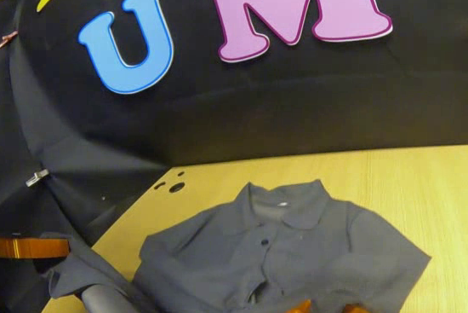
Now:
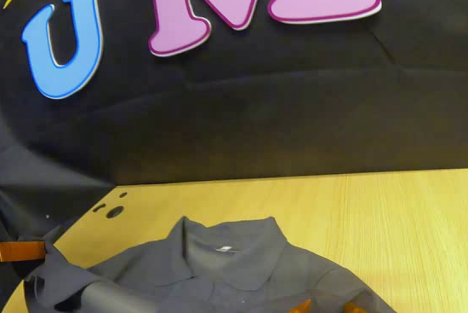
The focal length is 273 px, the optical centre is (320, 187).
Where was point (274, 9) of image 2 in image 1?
[317, 31]
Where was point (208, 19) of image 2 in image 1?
[267, 35]
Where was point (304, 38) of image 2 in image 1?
[337, 51]
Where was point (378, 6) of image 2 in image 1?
[390, 28]
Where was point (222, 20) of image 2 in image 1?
[278, 37]
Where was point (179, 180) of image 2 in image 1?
[235, 159]
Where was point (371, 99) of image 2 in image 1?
[388, 94]
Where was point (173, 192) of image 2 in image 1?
[229, 168]
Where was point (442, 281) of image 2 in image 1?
[440, 218]
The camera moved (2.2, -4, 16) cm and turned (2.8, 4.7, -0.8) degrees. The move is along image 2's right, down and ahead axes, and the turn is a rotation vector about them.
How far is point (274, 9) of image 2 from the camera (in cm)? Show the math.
In image 1: (317, 31)
Lens distortion: too large to triangulate
Depth by eye ≈ 29.6 cm
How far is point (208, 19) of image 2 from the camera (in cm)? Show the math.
In image 1: (267, 35)
Lens distortion: too large to triangulate
Depth by eye ≈ 30.5 cm
